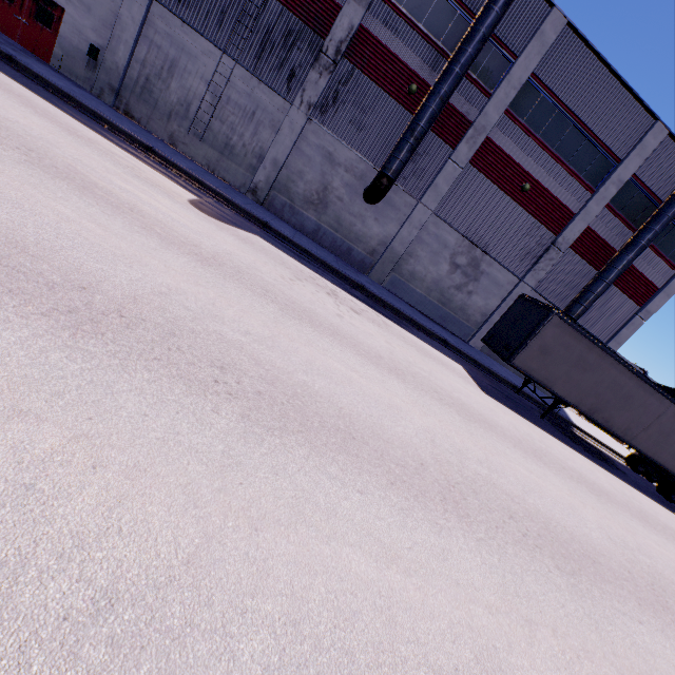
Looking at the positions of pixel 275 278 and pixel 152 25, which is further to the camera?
pixel 152 25

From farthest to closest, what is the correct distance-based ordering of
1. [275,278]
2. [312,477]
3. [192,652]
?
[275,278] > [312,477] > [192,652]

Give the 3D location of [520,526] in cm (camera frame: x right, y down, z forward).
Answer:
(285, 295, 525)

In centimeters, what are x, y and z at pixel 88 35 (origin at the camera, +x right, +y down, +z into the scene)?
(-1125, -1363, 1522)

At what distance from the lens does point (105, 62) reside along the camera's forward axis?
15453 millimetres

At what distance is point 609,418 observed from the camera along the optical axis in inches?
602

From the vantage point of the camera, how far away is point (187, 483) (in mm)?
2590

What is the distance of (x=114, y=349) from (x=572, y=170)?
75.9 feet

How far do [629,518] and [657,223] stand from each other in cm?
1641

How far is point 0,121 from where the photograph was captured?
6.65 meters

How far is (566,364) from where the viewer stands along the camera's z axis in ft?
46.8

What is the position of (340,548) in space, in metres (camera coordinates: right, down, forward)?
(0.02, 1.83, 2.92)

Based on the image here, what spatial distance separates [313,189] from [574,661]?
18837mm

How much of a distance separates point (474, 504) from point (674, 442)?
17778mm

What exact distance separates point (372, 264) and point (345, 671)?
61.9 feet

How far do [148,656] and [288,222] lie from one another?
61.8 ft

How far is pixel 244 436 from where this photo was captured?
337cm

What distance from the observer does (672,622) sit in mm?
5578

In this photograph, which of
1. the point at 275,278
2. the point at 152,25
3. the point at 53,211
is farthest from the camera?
the point at 152,25

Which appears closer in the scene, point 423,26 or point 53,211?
point 53,211

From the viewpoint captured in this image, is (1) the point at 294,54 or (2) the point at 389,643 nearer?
(2) the point at 389,643

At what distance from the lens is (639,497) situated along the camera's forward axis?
1345 centimetres

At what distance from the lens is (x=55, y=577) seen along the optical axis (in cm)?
173
